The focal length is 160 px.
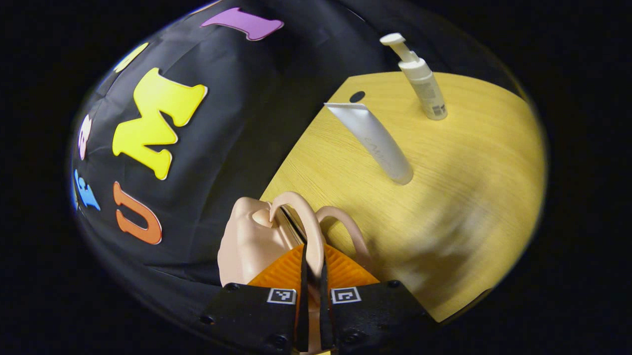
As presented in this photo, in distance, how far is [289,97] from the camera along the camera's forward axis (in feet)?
1.44

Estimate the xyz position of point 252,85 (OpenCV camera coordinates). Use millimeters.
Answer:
(-181, -305, 363)

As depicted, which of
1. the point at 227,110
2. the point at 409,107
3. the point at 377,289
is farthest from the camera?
the point at 227,110

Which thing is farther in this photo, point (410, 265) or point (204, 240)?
point (204, 240)

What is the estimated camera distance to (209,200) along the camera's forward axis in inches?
17.58

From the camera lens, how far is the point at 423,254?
140 mm

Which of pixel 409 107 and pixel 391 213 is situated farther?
pixel 409 107

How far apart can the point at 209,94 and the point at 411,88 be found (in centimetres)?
51.9

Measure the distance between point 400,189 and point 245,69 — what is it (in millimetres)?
510

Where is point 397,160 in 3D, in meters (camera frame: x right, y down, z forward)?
(0.092, -0.023, 0.164)

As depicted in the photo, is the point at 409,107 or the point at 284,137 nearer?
the point at 409,107

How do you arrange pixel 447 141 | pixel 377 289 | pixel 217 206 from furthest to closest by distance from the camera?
pixel 217 206
pixel 447 141
pixel 377 289

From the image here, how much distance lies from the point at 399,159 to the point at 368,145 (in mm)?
47

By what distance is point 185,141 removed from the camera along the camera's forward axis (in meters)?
0.34

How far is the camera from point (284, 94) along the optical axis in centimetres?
42.5

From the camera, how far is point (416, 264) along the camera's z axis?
0.14 m

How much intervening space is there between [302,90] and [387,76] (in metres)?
0.27

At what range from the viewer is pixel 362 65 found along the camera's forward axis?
1.499 ft

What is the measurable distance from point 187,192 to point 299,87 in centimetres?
53.6

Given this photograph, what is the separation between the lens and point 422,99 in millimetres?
174

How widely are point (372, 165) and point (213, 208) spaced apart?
1.687 ft

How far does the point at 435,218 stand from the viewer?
0.499 feet

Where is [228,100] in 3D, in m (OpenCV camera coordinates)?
(-0.244, -0.248, 0.352)
